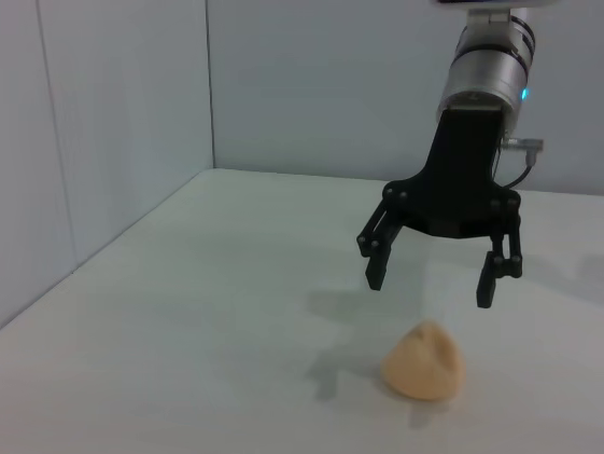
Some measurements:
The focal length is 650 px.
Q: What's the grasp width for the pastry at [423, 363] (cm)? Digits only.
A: 5.6
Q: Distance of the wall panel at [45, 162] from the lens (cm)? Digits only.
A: 61.3
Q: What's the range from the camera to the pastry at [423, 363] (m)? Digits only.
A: 0.478
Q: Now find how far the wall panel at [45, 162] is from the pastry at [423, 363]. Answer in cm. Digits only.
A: 38.2
